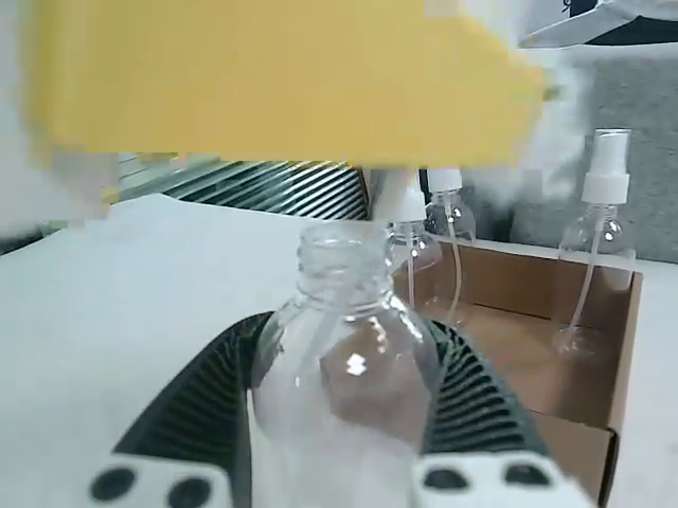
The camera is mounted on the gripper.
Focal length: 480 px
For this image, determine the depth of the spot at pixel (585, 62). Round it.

43 cm

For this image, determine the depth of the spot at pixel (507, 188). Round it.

52 cm

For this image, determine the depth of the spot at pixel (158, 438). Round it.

8 cm

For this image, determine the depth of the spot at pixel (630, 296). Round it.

31 cm

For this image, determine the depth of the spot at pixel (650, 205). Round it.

45 cm

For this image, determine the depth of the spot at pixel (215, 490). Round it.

7 cm

